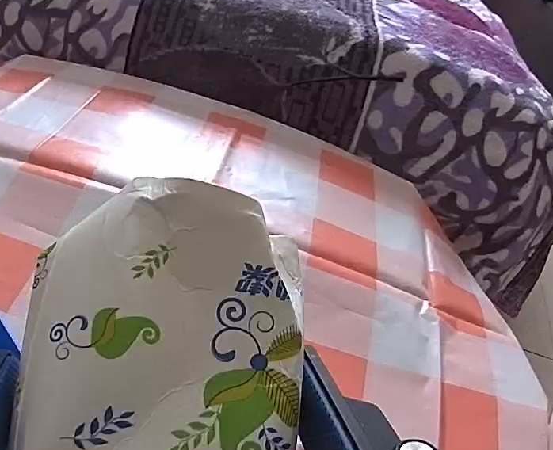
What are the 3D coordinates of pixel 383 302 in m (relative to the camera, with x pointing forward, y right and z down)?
(0.347, 0.080, 0.055)

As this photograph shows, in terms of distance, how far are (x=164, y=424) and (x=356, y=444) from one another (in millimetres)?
36

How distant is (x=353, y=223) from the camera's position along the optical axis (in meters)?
0.401

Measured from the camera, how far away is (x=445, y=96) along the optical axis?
19.32 inches

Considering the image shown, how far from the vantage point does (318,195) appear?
1.353 feet

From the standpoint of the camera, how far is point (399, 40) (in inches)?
20.09

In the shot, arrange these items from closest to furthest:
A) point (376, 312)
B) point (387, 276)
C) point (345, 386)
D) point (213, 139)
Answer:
point (345, 386), point (376, 312), point (387, 276), point (213, 139)

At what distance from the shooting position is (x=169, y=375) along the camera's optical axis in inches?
3.53

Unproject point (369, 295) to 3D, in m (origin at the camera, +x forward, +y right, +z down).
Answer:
(0.346, 0.068, 0.050)

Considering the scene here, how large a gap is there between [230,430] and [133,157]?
31.8cm

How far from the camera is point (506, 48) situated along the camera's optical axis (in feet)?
2.126

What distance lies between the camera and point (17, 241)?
29.4 cm

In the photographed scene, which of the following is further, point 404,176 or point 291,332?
point 404,176

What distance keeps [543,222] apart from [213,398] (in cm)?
53.1

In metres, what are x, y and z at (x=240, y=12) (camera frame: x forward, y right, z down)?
(0.480, -0.029, -0.223)

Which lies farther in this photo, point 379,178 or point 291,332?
point 379,178

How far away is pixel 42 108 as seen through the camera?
397 millimetres

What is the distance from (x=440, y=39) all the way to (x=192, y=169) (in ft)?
1.267

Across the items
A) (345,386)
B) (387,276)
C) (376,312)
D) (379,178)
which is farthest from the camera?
(379,178)

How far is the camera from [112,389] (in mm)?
87

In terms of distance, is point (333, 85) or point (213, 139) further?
point (333, 85)

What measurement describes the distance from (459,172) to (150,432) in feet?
1.596

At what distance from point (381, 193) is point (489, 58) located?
11.50 inches
